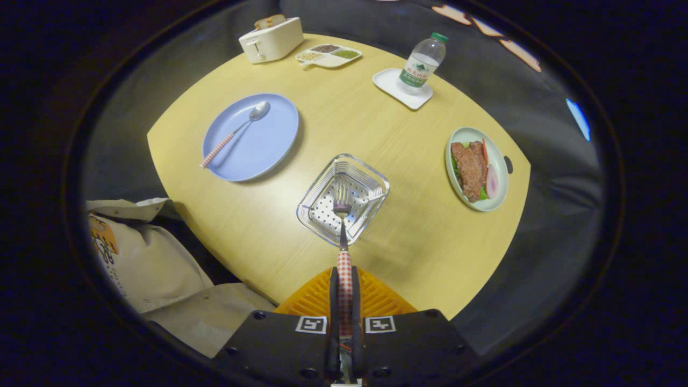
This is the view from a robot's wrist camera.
**What's the depth of the surface at x=425, y=95 in this frame? (Unit: m)**
Approximately 0.324 m

**Depth check: is the surface at x=331, y=245 in front of the surface at x=378, y=317 from the camera's point of view? Reply YES or NO.**
NO

**distance from camera to the surface at x=331, y=265? (Unit: m)**
Approximately 0.288 m

**If I'm looking through this camera, how far away is the surface at x=414, y=157? (Unit: m)**
Approximately 0.317 m

**Need depth of the surface at x=393, y=147 from the camera. (Unit: m)**
Approximately 0.316 m

**Range to the surface at x=420, y=254? (Unit: m)**
Approximately 0.301 m

**What's the 3D distance the surface at x=425, y=95 to the surface at x=331, y=245? (Unit: m)**
Approximately 0.440 m

